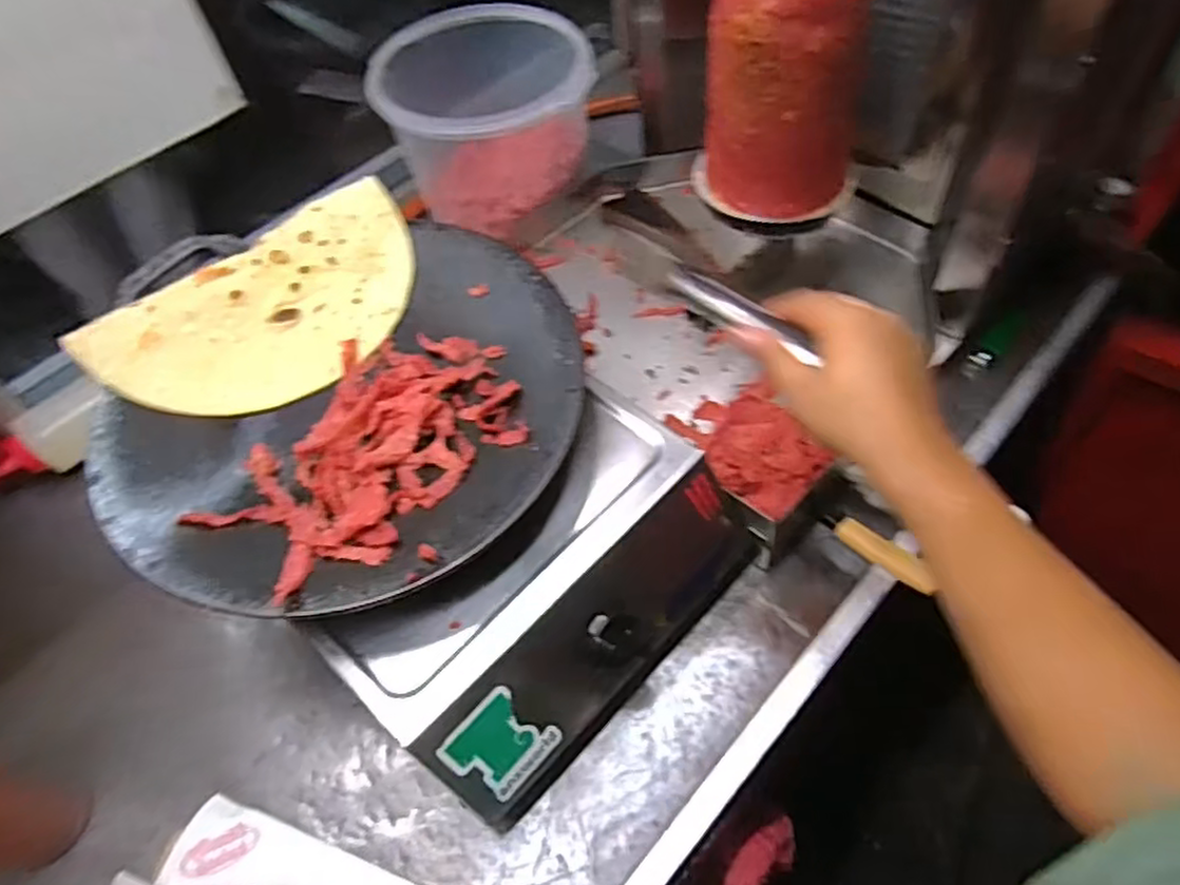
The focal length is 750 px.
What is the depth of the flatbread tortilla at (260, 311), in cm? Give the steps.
Edges: (93, 381), (402, 214)
True size ≈ 26.7 cm
Apparent size = √((402 - 93)² + (381 - 214)²) = 351 px
Distance = focal length · true size / apparent size = 750 · 26.7 / 351 = 57.1 cm
